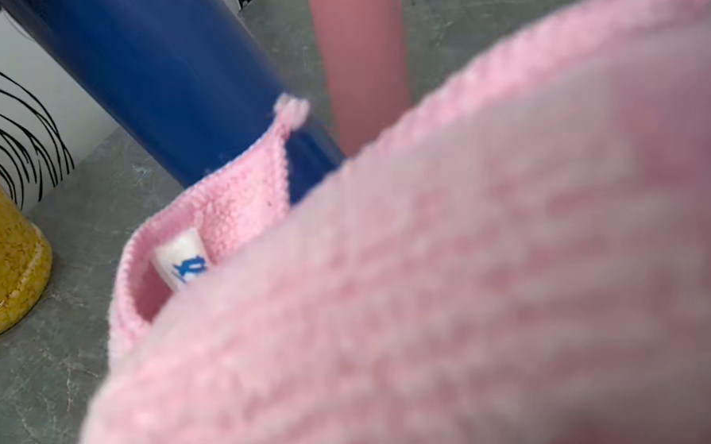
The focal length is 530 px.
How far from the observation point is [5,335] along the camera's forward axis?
45.1cm

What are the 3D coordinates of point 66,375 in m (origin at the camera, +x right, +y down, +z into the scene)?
(-0.248, 0.124, 0.411)

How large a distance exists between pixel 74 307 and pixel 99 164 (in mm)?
214

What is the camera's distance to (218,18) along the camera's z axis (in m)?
0.20

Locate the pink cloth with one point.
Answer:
[466,354]

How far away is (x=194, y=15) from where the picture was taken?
0.19 metres

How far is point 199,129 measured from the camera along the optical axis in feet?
0.64

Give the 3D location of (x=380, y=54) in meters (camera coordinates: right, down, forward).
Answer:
(0.013, -0.112, 0.407)

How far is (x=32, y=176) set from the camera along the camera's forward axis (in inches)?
25.00

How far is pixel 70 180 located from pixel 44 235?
0.389 ft

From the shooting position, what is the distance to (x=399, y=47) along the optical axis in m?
0.42

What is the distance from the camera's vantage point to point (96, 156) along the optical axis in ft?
2.05

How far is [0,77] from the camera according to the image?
57.6cm
